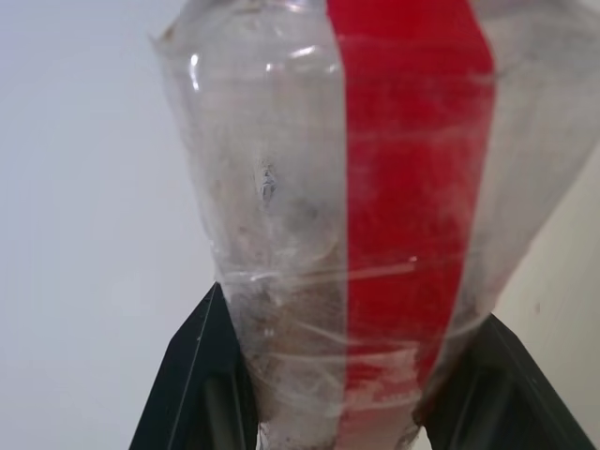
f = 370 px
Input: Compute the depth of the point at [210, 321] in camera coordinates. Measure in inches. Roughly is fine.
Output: 3 in
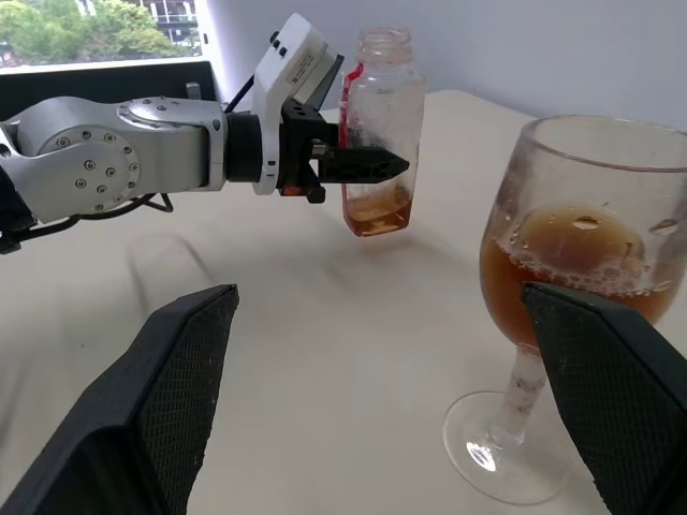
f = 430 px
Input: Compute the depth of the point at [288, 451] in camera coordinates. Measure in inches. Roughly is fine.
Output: 9 in
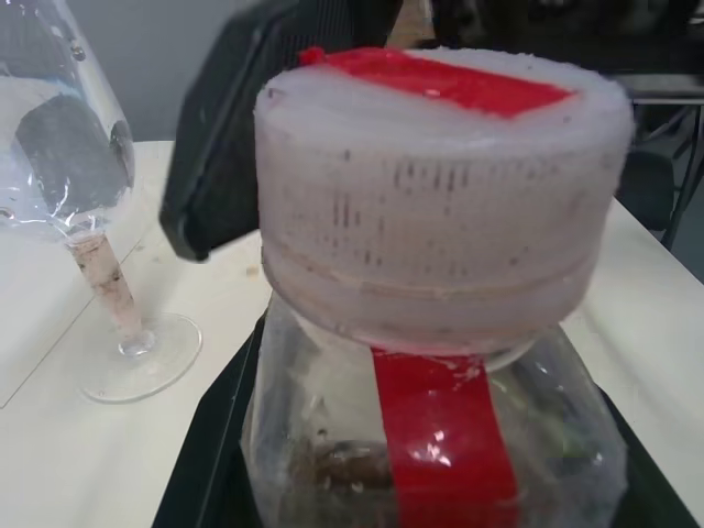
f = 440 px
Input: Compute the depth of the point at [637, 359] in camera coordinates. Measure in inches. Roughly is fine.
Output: 9 in
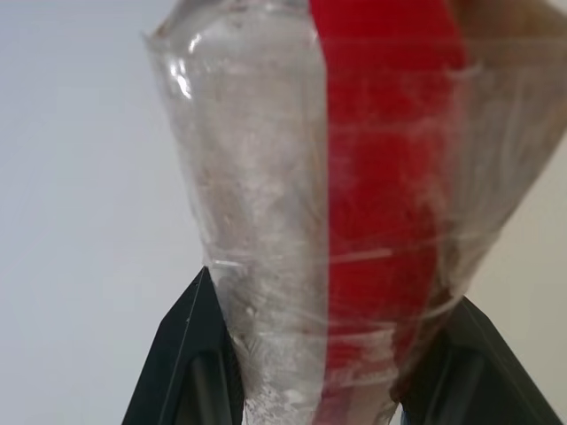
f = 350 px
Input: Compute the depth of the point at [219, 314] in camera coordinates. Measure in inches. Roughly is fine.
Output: 3 in
